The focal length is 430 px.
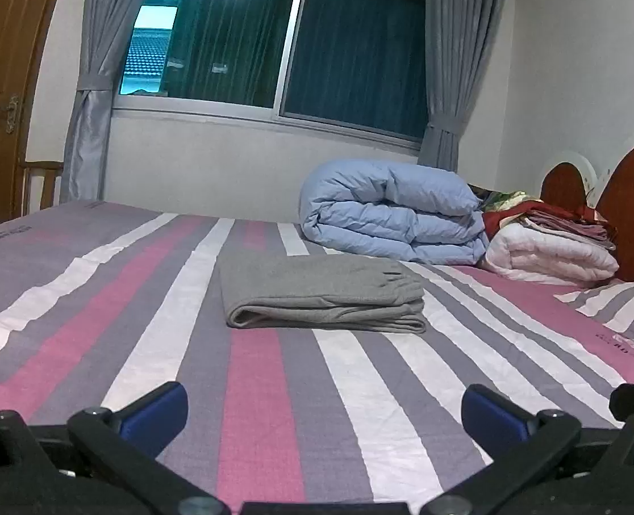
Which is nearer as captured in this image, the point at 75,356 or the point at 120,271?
the point at 75,356

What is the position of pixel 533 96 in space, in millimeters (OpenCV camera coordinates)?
(1084, -831, 1839)

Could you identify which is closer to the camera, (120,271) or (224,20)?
(120,271)

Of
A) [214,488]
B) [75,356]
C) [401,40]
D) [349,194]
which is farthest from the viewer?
[401,40]

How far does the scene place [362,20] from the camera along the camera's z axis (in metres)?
1.944

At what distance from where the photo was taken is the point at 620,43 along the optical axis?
1226 mm

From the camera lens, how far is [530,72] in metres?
1.861

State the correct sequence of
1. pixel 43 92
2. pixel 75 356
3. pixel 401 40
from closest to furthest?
pixel 75 356 < pixel 43 92 < pixel 401 40

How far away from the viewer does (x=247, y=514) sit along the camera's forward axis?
0.055 m

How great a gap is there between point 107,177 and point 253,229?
97.1cm

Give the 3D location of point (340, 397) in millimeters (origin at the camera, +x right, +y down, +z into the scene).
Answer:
(21, 126, 369)

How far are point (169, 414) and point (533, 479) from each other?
0.104 m

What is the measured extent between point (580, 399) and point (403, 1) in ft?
7.171

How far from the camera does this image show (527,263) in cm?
116.3

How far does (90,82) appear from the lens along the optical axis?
5.228 ft

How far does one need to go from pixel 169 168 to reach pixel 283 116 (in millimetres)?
588

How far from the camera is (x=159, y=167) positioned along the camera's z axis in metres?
1.847

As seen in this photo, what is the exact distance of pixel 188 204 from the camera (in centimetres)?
191.0

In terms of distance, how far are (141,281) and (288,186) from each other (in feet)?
4.674

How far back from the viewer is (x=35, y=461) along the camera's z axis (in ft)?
0.197

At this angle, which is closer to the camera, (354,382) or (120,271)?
(354,382)

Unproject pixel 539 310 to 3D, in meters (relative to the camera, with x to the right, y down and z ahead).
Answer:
(0.478, 0.109, 0.821)

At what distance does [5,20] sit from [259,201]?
5.590 feet
